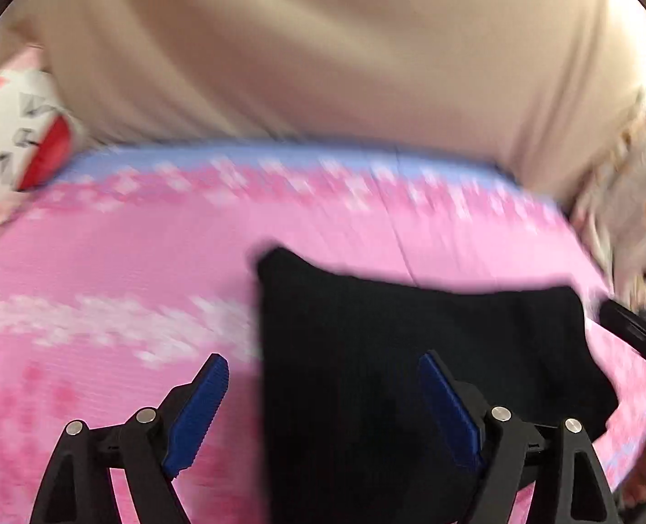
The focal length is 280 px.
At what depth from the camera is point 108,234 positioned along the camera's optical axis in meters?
0.292

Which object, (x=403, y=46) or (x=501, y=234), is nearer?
(x=403, y=46)

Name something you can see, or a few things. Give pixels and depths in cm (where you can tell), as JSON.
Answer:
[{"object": "pale printed blanket", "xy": [643, 205]}, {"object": "black pants", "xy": [406, 387]}, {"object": "pink rose-print sheet", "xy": [119, 260], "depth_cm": 26.2}]

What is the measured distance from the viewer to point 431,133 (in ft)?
1.539

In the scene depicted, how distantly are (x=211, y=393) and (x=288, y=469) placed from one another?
9.4cm

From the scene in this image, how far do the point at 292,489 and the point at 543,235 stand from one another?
0.593 meters

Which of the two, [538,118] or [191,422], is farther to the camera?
[538,118]

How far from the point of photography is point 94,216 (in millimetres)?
316

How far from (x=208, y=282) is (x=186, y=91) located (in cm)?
37.2

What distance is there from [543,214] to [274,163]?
59.4cm

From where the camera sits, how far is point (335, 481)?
12.8 cm

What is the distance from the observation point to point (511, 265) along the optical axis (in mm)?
345

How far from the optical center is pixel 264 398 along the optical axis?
0.580 feet

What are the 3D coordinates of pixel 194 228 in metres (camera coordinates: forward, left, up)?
(0.315, 0.154, 0.043)

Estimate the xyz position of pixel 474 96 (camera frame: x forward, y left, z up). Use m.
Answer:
(0.379, -0.262, 0.296)

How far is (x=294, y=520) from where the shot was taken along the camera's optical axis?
0.114 meters

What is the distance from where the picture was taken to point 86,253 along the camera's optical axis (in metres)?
0.262
